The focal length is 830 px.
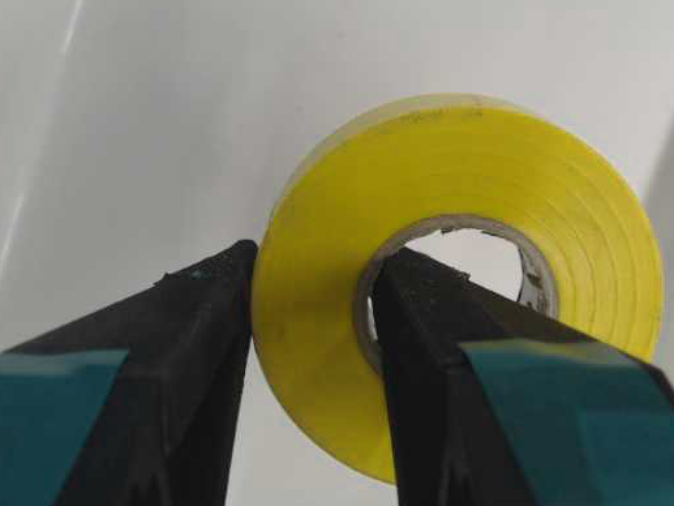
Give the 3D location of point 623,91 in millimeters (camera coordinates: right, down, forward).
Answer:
(76, -43, 221)

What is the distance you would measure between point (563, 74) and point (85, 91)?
0.415 ft

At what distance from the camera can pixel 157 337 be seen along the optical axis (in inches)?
3.97

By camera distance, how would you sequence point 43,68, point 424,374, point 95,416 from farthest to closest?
point 43,68 → point 424,374 → point 95,416

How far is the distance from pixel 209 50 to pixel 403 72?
5.2cm

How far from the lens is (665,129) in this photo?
0.730ft

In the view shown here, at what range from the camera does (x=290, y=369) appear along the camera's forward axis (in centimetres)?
13.7

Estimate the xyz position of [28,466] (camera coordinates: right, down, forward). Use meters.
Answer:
(-0.027, 0.019, 0.072)

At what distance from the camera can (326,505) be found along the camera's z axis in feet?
0.775

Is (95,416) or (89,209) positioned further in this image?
(89,209)

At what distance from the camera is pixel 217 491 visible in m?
0.129

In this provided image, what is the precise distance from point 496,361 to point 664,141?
0.155 m

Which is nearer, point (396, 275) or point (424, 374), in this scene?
point (424, 374)

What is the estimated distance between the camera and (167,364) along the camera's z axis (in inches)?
3.61

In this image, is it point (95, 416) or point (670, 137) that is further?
point (670, 137)

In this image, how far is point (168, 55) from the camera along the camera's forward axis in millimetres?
217

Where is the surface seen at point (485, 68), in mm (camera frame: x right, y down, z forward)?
(39, -49, 219)

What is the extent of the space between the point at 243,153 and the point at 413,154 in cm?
10.2

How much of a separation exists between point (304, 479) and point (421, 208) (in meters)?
0.129

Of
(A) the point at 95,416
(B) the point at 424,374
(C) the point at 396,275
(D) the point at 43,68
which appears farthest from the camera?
(D) the point at 43,68

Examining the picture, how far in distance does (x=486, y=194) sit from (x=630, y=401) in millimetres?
52

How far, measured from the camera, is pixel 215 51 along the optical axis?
0.712ft

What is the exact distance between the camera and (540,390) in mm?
86
